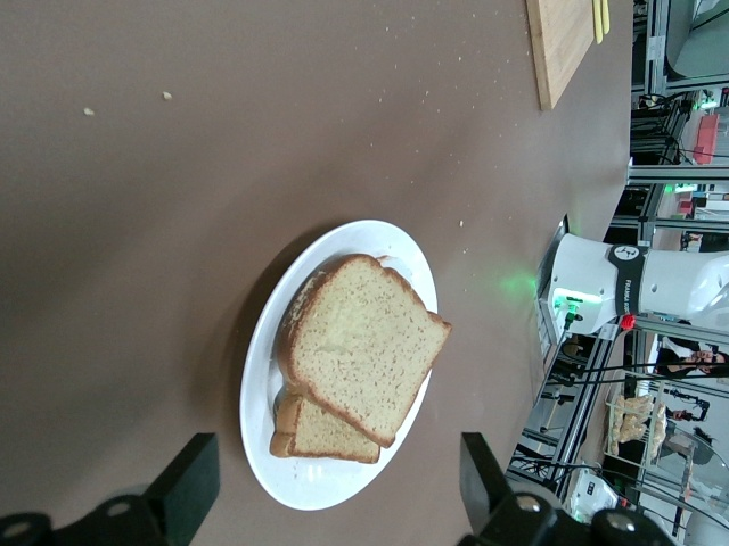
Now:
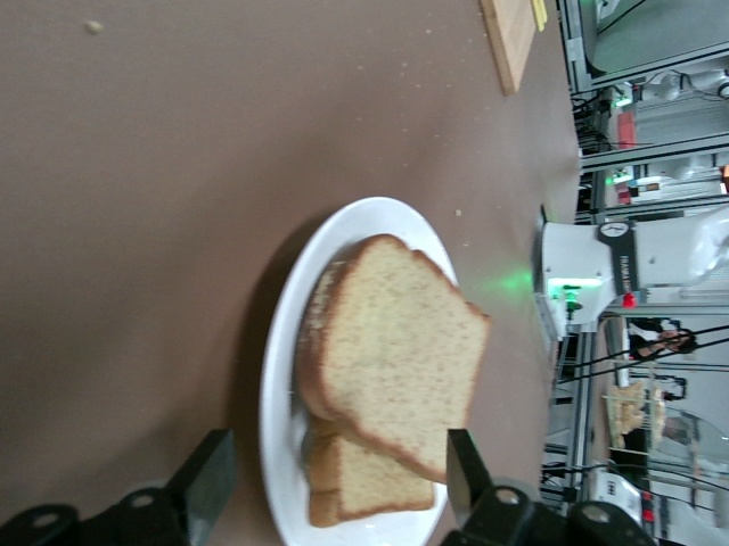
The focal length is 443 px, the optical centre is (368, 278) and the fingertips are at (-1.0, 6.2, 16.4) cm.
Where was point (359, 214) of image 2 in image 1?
[348, 234]
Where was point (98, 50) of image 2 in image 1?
[168, 111]
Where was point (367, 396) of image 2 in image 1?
[325, 373]
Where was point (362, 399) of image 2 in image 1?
[321, 375]
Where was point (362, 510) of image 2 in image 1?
[311, 452]
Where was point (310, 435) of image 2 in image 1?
[283, 391]
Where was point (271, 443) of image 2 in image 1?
[249, 394]
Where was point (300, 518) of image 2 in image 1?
[264, 448]
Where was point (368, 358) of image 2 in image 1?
[331, 346]
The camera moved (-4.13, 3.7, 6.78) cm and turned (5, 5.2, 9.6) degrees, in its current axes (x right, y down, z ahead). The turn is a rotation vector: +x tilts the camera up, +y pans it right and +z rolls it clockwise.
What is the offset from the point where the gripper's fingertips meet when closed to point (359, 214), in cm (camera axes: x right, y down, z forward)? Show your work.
Same point in image 1: (348, 234)
Lens distortion: small
Without the rotation = (348, 234) rotated by (-5, -5.2, -9.6) degrees = (304, 280)
Parallax in y = 280 - 214 = 66 px
Pixels from centre = 280 - 278 = 2 px
Depth = (focal length · move down - pixels from centre · move ahead) / parallax = (443 · 3.7 - 2 · 6.78) / 66 = (1639.1 - 13.56) / 66 = 1625.54 / 66 = 24.6 cm
Right of the camera = (x - centre x) · depth / focal length = (359 - 368) · 24.6 / 443 = -0.5 cm
Down from the camera = (y - centre y) · depth / focal length = (214 - 278) · 24.6 / 443 = -3.6 cm
From the fingertips = (right, down, depth) - fingertips = (-0.5, -3.6, 24.6) - (-1.0, 6.2, 16.4) = (0.5, -9.8, 8.2) cm
Would closing now pinch that exact spot? no
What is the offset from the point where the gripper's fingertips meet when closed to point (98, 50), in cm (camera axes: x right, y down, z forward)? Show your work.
Same point in image 1: (168, 111)
Lens distortion: small
Without the rotation = (168, 111) rotated by (-5, -5.2, -9.6) degrees = (101, 186)
Parallax in y = 186 - 50 = 136 px
Pixels from centre = 186 - 278 = -92 px
Depth = (focal length · move down - pixels from centre · move ahead) / parallax = (443 · 3.7 - (-92) · 6.78) / 136 = (1639.1 - (-623.76)) / 136 = 2262.86 / 136 = 16.6 cm
Right of the camera = (x - centre x) · depth / focal length = (98 - 368) · 16.6 / 443 = -10.1 cm
Down from the camera = (y - centre y) · depth / focal length = (50 - 278) · 16.6 / 443 = -8.5 cm
From the fingertips = (right, down, depth) - fingertips = (-10.1, -8.5, 16.6) - (-1.0, 6.2, 16.4) = (-9.1, -14.7, 0.2) cm
Would closing now pinch that exact spot? no
